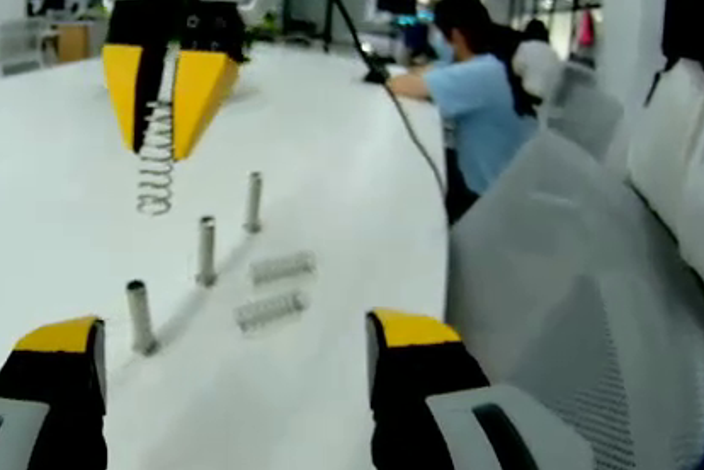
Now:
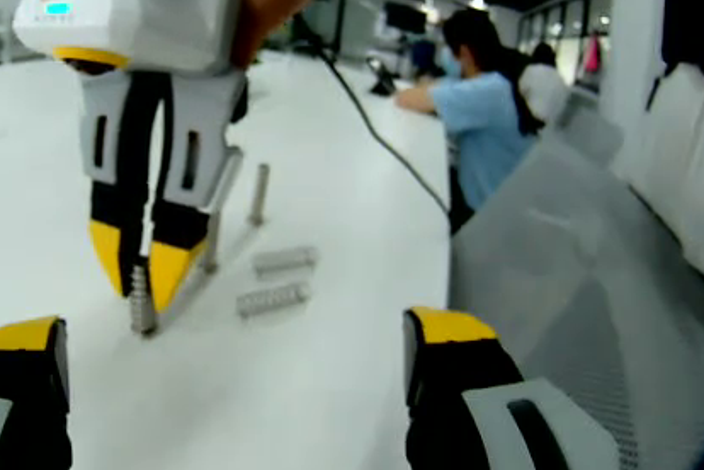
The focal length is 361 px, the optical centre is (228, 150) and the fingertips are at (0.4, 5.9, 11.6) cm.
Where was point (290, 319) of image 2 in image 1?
[288, 327]
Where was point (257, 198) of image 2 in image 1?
[252, 206]
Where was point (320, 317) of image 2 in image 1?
[318, 323]
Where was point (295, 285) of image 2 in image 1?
[291, 293]
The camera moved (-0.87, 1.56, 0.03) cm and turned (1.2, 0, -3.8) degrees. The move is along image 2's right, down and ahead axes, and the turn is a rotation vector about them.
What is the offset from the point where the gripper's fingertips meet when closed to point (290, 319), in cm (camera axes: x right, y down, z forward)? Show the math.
Same point in image 1: (288, 327)
Lens distortion: too large to triangulate
Depth: about 22.7 cm
Right of the camera: about 4.2 cm
Down from the camera: about 11.6 cm
From the fingertips = (right, down, depth) - fingertips = (4.2, 11.6, 22.7) - (0.4, 5.9, 11.6) = (3.8, 5.7, 11.1) cm
Between the fingers? no
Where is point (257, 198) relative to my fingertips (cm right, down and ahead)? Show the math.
Same point in image 1: (252, 206)
Lens distortion: small
Without the rotation = (252, 206) rotated by (-1.2, 0, 3.8) degrees = (248, 215)
Disparity in y = 215 - 198 = 17 px
Pixels from centre = 215 - 150 = 65 px
Depth = (focal length * move down - pixels from centre * move ahead) / disparity = (361 * 1.56 - 65 * 0.03) / 17 = (563.16 - 1.95) / 17 = 561.21 / 17 = 33.0 cm
Right of the camera = (x - centre x) * depth / focal length = (257 - 228) * 33.0 / 361 = 2.7 cm
Down from the camera = (y - centre y) * depth / focal length = (198 - 150) * 33.0 / 361 = 4.4 cm
From the fingertips = (right, down, depth) - fingertips = (2.7, 4.4, 33.0) - (0.4, 5.9, 11.6) = (2.3, -1.5, 21.4) cm
Between the fingers? no
